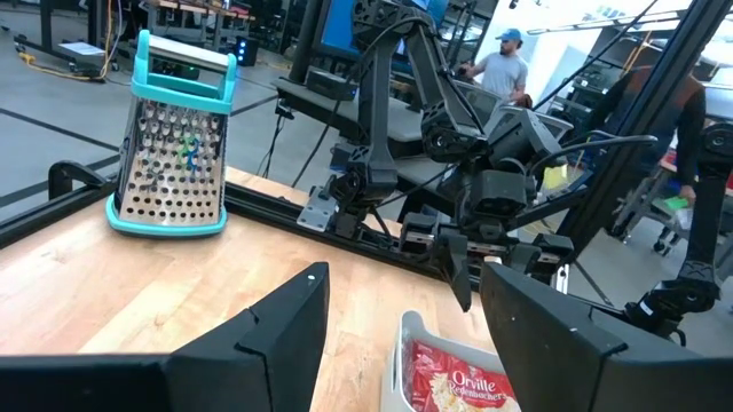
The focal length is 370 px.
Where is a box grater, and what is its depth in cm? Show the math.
Location: (166, 200)
Opposite edges: (161, 235), (197, 48)
Span in pixels = sqrt((197 - 161)^2 + (235 - 48)^2) = 190 px
Actual span ≈ 24.9 cm
Distance = focal length * actual span / span in pixels = 370 * 24.9 / 190 = 48.5 cm
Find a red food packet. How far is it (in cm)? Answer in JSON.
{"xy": [454, 387], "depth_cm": 38.5}
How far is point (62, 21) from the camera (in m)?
4.00
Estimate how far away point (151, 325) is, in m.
0.39
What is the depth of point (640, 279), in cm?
326.2
